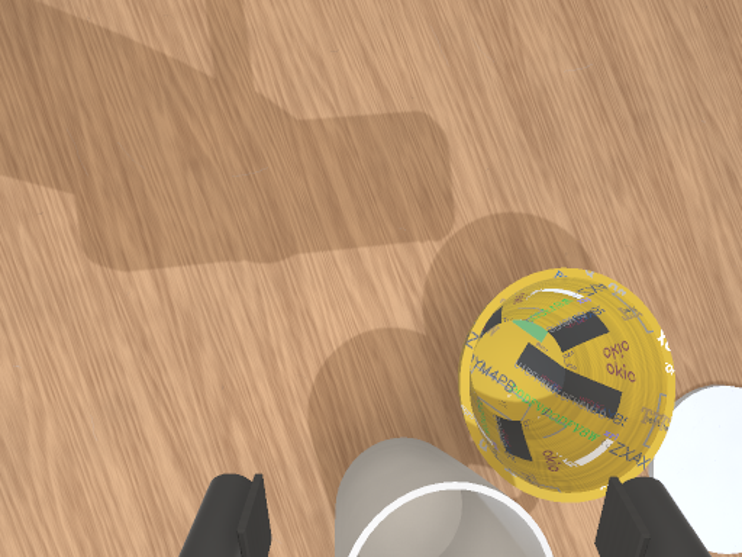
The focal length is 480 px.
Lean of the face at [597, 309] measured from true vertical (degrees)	19 degrees
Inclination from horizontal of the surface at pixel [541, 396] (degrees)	0 degrees
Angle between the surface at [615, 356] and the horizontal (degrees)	69 degrees
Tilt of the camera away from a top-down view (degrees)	9 degrees
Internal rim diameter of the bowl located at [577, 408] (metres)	0.094m
